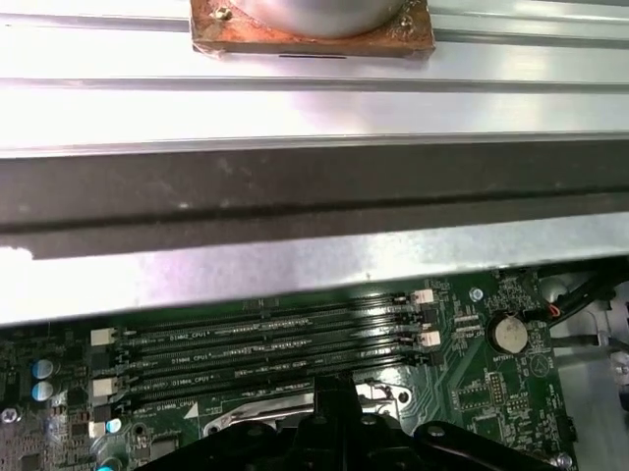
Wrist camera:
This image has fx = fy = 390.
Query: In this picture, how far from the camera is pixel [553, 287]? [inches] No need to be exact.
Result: 10 inches
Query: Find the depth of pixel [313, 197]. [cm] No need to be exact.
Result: 5 centimetres
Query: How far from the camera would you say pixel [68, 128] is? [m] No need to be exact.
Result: 0.21 metres
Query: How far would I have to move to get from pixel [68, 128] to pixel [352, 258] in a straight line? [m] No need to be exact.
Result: 0.22 metres
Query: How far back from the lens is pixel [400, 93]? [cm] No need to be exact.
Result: 26 centimetres
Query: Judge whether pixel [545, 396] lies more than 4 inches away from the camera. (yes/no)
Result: yes
